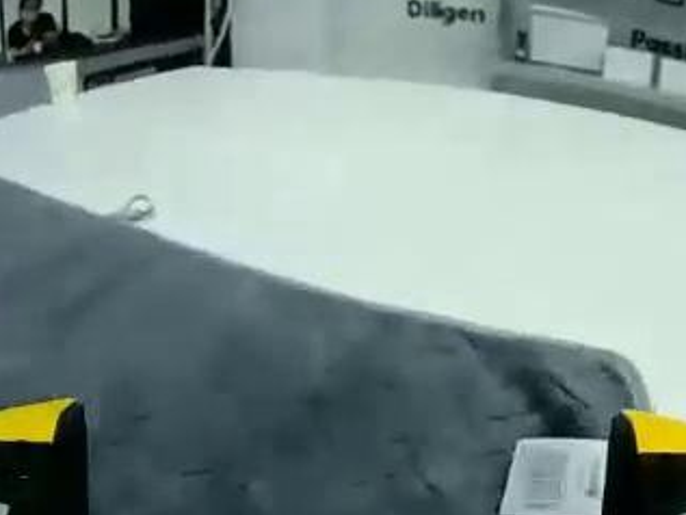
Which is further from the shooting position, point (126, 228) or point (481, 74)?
point (481, 74)

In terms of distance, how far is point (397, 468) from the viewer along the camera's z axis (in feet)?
0.523

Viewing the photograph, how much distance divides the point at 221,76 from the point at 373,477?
1.010m

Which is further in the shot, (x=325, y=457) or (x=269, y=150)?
(x=269, y=150)

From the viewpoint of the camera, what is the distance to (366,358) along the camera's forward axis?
21.1cm

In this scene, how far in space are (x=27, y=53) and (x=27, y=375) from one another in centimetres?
317.5

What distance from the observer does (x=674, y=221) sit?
1.181ft

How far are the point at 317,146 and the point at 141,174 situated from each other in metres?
0.200

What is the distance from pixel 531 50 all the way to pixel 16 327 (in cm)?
220.9

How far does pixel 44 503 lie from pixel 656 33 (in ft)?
9.036

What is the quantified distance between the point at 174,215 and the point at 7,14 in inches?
259.51

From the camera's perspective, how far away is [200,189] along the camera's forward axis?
0.399 m

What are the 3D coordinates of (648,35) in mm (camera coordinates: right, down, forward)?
(1660, -1131, 1843)

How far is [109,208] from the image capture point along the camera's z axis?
360 mm

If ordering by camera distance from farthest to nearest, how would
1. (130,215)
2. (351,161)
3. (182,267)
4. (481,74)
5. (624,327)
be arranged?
(481,74) → (351,161) → (130,215) → (182,267) → (624,327)

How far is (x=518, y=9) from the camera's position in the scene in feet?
6.830

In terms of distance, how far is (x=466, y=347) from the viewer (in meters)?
0.213

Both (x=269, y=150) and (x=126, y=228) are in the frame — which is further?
(x=269, y=150)

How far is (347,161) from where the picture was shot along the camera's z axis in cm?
47.0

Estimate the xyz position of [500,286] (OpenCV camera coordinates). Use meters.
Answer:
(0.098, 0.020, 0.275)

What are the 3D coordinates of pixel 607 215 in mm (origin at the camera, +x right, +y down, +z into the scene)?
(243, -33, 371)

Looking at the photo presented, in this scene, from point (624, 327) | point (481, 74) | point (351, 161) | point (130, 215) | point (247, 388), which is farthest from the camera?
point (481, 74)

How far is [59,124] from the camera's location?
24.85 inches
